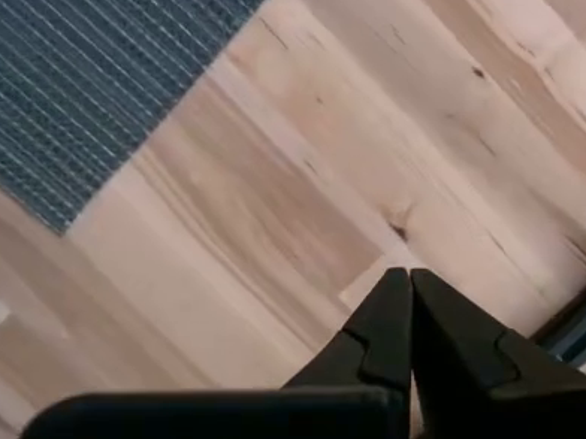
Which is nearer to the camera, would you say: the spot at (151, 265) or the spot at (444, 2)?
The spot at (444, 2)
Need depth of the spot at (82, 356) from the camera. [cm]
Around 27.9 cm
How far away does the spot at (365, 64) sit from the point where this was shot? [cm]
Around 23.5 cm
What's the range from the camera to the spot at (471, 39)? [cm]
Around 22.6 cm
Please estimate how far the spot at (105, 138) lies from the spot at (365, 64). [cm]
Around 13.6 cm
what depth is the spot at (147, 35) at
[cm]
Around 24.8 cm
